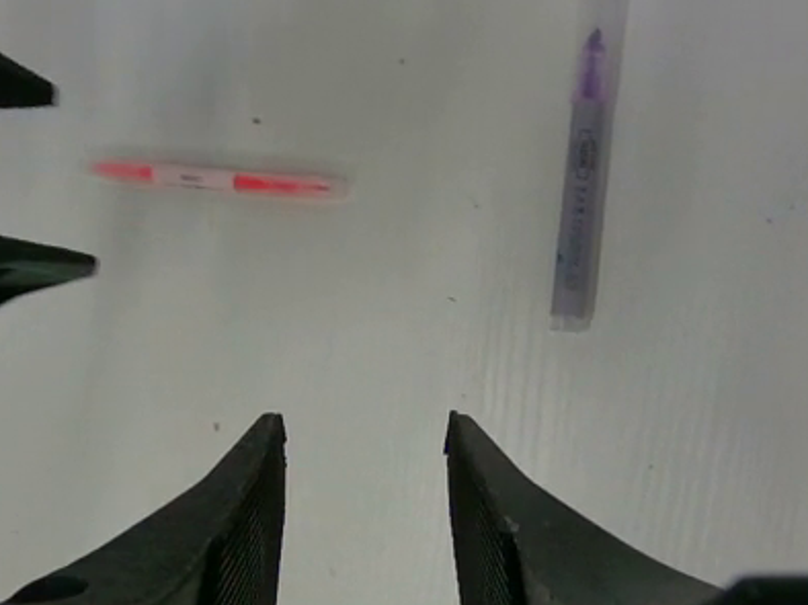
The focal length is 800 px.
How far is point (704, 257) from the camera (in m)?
0.264
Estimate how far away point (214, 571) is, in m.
0.082
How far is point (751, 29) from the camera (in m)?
0.260
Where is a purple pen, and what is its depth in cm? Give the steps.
Position in the image: (587, 160)
Endpoints: (570, 328), (599, 32)
Span in pixels = sqrt((599 - 570)^2 + (328 - 32)^2) = 297 px
Actual span ≈ 10.5 cm
Depth = focal length * actual span / span in pixels = 800 * 10.5 / 297 = 28.3 cm
